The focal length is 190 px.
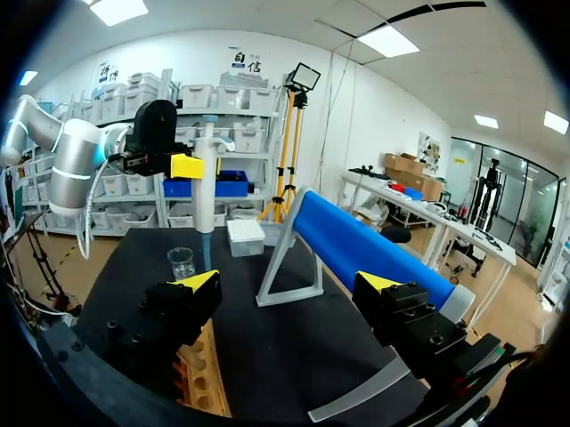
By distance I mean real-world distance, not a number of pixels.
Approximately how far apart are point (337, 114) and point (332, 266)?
2714mm

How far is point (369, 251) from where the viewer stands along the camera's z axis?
17.6cm

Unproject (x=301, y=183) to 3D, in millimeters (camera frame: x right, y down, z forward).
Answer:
(176, -345, 2627)

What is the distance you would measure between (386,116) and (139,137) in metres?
3.522

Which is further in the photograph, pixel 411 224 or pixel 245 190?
pixel 411 224

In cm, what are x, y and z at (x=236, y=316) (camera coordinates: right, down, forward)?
(-11.3, 23.2, 34.4)

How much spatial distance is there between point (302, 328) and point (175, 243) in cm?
49.0

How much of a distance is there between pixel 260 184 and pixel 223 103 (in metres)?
1.060

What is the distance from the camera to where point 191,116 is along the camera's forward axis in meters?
1.715

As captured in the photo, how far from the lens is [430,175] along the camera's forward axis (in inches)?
143.25

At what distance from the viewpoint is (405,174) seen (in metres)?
2.670

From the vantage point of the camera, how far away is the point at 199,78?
166.0 cm

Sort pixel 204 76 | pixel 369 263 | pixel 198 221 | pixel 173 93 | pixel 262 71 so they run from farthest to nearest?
1. pixel 262 71
2. pixel 204 76
3. pixel 173 93
4. pixel 198 221
5. pixel 369 263

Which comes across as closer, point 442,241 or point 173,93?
point 442,241

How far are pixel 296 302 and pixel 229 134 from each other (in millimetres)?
1577

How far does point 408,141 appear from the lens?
10.145 feet

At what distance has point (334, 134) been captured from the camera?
253.4 centimetres

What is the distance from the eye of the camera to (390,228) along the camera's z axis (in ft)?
4.371

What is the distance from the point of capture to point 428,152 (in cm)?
336.1

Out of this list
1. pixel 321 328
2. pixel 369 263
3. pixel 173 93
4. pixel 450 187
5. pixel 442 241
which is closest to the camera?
pixel 369 263

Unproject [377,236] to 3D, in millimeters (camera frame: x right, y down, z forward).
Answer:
(91, 29, 178)

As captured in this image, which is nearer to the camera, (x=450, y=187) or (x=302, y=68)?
(x=302, y=68)

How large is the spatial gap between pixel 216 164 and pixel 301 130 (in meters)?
2.349
